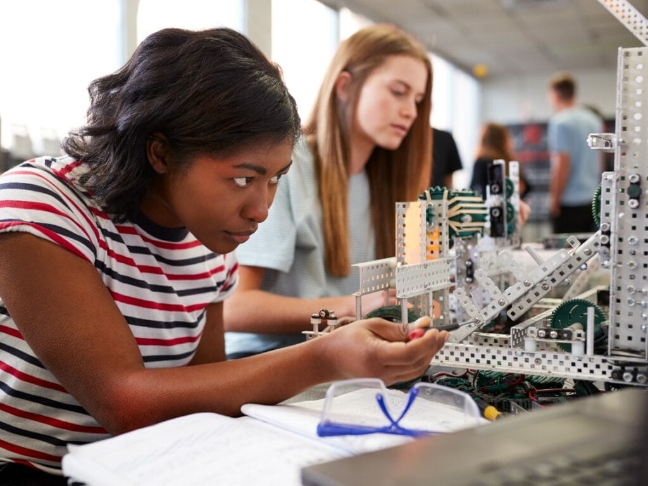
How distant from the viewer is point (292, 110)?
1006 mm

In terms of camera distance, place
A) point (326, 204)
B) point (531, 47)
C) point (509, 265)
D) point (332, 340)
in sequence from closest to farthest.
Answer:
point (332, 340) < point (509, 265) < point (326, 204) < point (531, 47)

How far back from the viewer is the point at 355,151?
1861 millimetres

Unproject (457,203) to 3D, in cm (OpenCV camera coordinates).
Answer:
(24, -7, 125)

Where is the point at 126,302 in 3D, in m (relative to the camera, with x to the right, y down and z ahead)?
(-0.29, 0.09, 1.01)

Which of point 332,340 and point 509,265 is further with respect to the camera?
point 509,265

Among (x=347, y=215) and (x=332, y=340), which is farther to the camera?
(x=347, y=215)

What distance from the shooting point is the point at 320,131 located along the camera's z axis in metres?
1.80

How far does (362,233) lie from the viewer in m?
1.79

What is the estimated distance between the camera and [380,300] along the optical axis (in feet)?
4.07

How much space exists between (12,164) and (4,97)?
29cm

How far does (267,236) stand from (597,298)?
0.75m

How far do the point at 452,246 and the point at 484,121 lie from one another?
9275mm

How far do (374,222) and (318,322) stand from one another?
0.79 m

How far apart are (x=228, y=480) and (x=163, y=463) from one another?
0.07 meters

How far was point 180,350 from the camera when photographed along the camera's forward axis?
1115mm

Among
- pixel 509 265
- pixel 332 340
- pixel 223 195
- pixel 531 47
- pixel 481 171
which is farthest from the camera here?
pixel 531 47

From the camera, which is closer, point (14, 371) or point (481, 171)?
point (14, 371)

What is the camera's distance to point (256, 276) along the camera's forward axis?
1641mm

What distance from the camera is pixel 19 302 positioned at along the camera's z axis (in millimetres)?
824

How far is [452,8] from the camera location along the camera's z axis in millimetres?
6453

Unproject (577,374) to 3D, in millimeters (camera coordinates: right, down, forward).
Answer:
(343, 178, 919)

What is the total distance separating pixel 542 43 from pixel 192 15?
558 cm
